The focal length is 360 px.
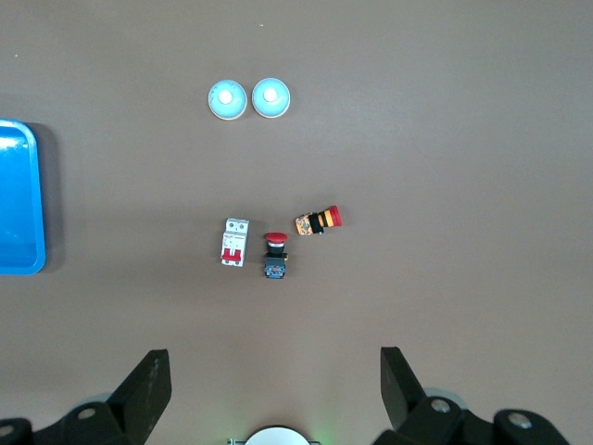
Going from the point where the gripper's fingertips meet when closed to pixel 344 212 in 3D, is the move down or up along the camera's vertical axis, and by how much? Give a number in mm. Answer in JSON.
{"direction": "up", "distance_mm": 80}

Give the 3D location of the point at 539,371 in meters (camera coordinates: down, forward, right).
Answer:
(0.294, 0.708, 0.481)

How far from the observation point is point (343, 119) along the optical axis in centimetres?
61.3

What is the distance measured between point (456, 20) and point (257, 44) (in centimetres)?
33.2

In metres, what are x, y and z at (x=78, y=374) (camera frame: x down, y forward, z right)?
(0.291, 0.689, -0.428)

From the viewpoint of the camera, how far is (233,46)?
0.59m

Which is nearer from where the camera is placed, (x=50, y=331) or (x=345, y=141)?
(x=345, y=141)

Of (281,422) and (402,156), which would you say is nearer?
(402,156)

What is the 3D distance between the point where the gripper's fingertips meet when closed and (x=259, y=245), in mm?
490

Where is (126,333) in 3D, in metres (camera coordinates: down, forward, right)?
(0.207, 0.676, -0.327)

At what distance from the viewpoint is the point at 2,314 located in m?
0.66

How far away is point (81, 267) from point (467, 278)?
716mm

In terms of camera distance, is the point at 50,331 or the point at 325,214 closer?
the point at 325,214

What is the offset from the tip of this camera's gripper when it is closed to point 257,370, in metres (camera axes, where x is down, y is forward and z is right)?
(0.225, 0.532, -0.070)

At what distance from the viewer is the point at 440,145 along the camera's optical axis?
24.57 inches

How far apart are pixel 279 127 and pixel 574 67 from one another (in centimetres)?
51.2

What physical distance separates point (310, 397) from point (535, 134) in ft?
2.10

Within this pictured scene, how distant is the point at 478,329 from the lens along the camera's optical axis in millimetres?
690

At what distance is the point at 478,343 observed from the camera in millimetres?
695

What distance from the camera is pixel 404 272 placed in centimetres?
66.5

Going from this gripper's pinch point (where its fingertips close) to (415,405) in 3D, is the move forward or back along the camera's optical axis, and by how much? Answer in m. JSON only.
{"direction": "back", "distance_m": 0.054}

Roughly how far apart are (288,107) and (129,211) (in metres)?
0.34

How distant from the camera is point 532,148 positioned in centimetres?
62.8

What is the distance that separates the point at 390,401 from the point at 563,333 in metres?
0.76

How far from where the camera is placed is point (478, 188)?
0.64m
